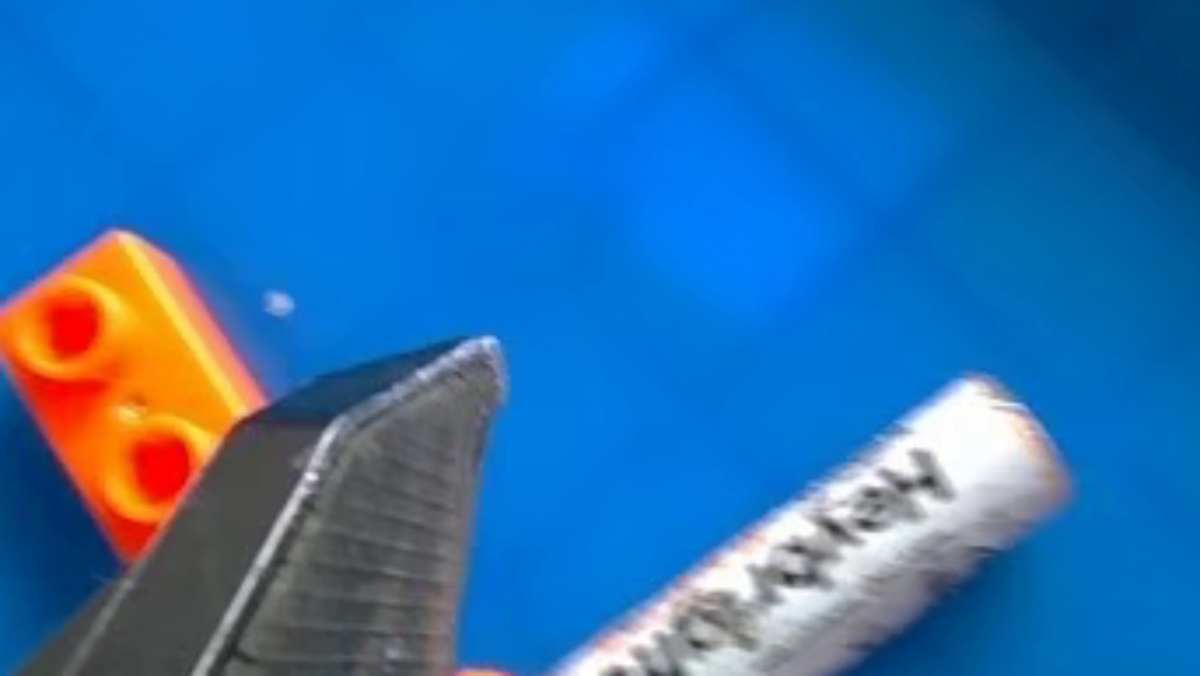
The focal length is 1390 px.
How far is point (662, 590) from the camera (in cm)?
12.1
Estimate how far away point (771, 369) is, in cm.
12.7
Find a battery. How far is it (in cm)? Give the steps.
Location: (809, 590)
Edge pixels: (746, 533), (843, 667)
Apparent size = sqrt((843 - 746)^2 + (667 - 533)^2) = 165 px
Physical size: about 1.3 cm
Distance from the camera = focal length * physical size / apparent size = 1390 * 1.3 / 165 = 11.0 cm
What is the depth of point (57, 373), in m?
0.114
